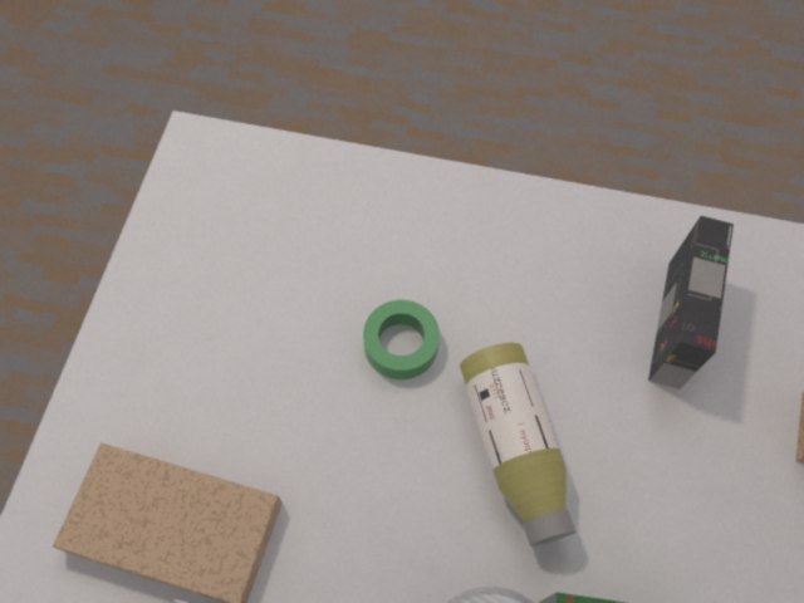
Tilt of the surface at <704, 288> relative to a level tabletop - 0°
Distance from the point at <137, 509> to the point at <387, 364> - 182 millimeters
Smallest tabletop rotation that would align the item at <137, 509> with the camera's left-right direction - 16°
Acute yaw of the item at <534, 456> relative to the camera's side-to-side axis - 75°
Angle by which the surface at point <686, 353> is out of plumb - 0°
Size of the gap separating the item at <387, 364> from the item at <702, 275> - 148 millimeters
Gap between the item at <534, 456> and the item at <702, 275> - 84 millimeters
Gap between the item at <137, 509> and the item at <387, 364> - 109 millimeters
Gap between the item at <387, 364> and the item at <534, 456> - 20 millimeters
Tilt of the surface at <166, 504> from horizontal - 0°
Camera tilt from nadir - 26°
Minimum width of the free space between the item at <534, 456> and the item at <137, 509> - 135 millimeters
